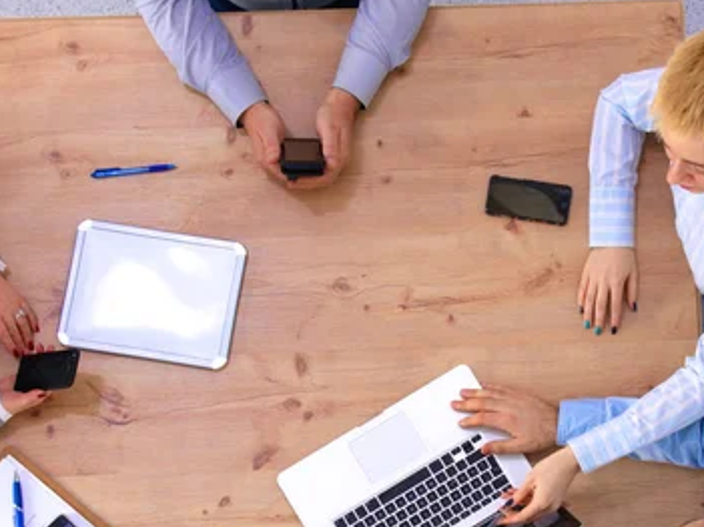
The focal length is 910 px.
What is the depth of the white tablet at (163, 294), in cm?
134.0
